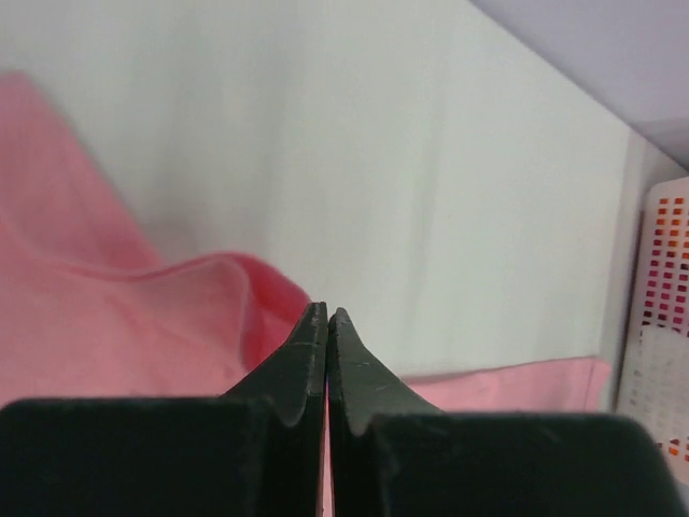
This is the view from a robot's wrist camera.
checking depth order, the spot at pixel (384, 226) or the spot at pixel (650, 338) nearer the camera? spot at pixel (384, 226)
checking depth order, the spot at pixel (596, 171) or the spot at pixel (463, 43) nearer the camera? spot at pixel (463, 43)
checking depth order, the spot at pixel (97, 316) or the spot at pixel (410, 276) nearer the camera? spot at pixel (97, 316)
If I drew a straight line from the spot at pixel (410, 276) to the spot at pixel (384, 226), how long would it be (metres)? 0.036
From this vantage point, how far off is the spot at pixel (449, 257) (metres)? 0.285
